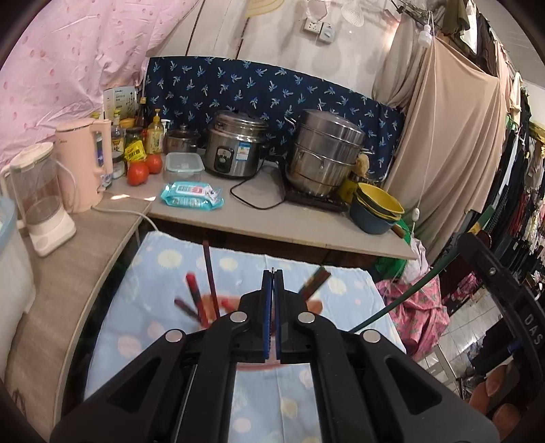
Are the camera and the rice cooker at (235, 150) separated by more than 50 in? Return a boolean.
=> false
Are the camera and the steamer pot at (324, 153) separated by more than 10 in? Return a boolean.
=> true
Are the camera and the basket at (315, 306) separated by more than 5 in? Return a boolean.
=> true
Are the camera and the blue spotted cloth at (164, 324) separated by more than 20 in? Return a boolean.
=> false
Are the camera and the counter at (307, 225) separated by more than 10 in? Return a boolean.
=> true
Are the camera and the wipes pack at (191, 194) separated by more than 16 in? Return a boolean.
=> true
